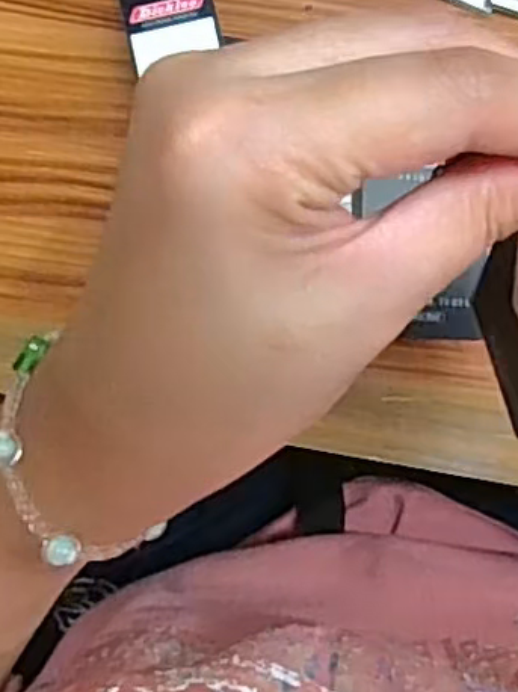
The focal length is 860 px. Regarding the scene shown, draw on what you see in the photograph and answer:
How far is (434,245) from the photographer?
152mm

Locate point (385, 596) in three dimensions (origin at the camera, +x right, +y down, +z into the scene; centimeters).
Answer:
(5.0, 9.8, 34.8)

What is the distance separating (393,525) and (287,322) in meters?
0.322

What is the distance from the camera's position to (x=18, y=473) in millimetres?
188

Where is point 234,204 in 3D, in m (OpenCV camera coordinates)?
(-0.004, -0.022, 0.132)

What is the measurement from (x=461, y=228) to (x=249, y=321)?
42mm

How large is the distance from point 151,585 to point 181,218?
0.285 metres

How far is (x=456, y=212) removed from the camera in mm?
151

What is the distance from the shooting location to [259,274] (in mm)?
140

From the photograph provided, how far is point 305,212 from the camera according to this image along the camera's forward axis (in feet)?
0.443

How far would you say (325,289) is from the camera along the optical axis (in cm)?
14.8

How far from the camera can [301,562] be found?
15.34 inches

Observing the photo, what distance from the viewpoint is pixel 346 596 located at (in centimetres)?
35.3

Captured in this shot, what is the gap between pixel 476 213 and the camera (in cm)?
15.1

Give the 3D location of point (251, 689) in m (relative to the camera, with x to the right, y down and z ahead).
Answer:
(-0.002, 0.100, 0.263)
